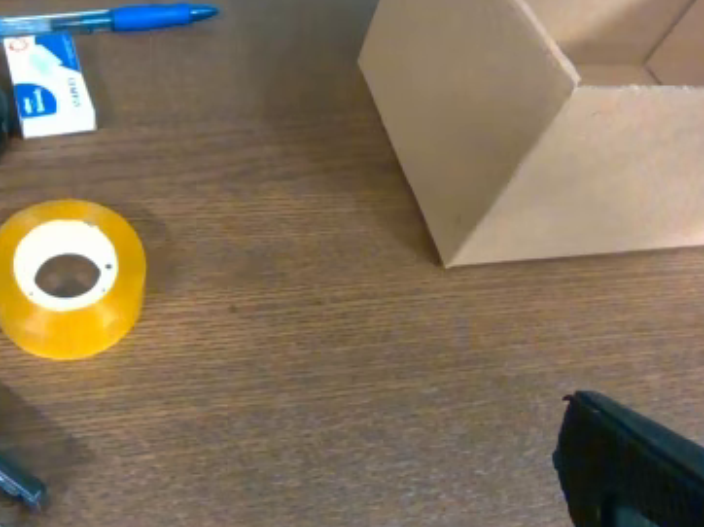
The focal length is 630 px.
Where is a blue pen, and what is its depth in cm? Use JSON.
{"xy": [135, 18], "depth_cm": 31.9}
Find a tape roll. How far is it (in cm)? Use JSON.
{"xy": [67, 327], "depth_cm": 20.7}
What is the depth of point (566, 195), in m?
0.24
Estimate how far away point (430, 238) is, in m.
0.28
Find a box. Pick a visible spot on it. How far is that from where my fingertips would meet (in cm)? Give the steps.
Where the fingertips would meet: pixel (253, 427), depth ≈ 9.5 cm
Box: pixel (45, 67), depth ≈ 27.7 cm
Forward = object depth - fingertip depth = 27.7 - 9.5 = 18.2 cm
Right of the fingertips ≈ -9.3 cm
Down from the fingertips ≈ -9.4 cm
Distance = √(forward² + right² + down²) = √(18.2² + (-9.3)² + (-9.4)²) = 22.5 cm
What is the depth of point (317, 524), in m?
0.20
